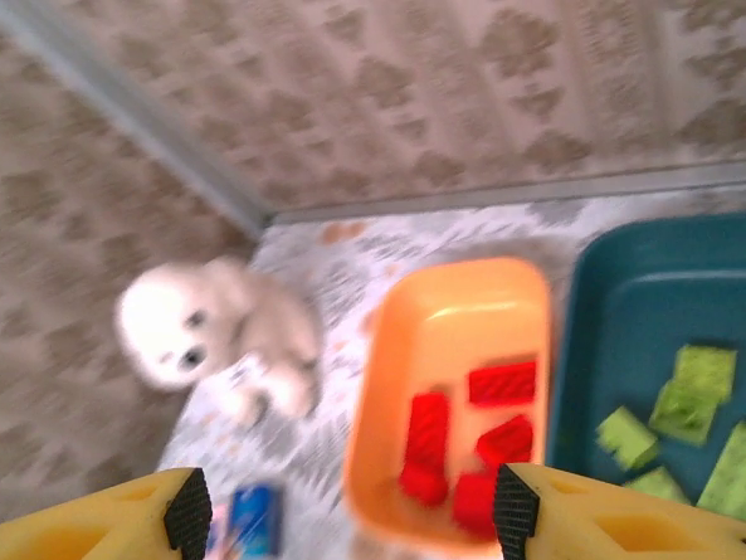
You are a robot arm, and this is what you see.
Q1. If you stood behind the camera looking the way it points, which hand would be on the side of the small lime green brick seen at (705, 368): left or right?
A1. right

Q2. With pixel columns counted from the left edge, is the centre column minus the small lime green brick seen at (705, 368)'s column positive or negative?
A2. negative

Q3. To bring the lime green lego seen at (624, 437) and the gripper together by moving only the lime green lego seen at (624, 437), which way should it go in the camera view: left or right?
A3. left

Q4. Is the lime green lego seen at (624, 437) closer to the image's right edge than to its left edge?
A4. yes

